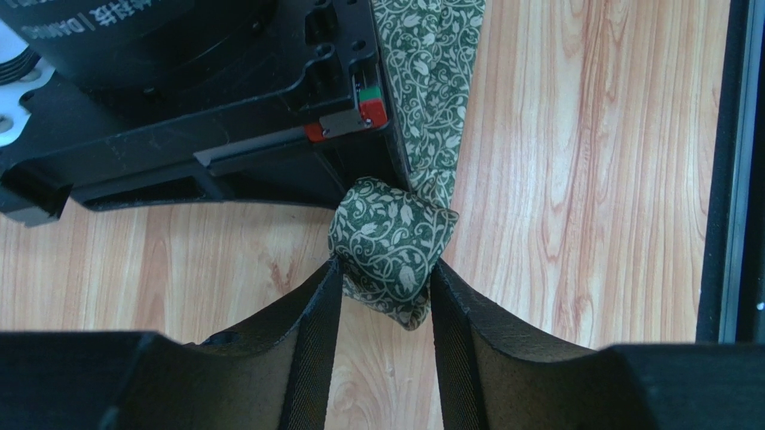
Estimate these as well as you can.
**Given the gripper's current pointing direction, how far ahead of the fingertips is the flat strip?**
Looks like 92 millimeters.

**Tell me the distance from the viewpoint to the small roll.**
Around 134 millimeters.

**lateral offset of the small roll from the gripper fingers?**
2 millimeters to the right or so.

